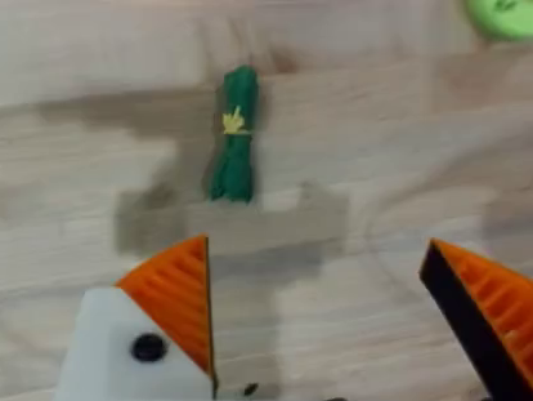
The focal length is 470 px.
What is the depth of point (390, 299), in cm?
41.4
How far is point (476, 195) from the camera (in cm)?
40.6
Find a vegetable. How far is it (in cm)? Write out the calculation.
Position in the image: (234, 136)
Opposite edges: (230, 200), (237, 67)
Span in the image = √((237 − 230)² + (200 − 67)²) = 133 px
Real span ≈ 9.8 cm
Depth = focal length × real span / span in the image = 470 × 9.8 / 133 = 34.6 cm
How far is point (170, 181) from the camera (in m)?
0.372
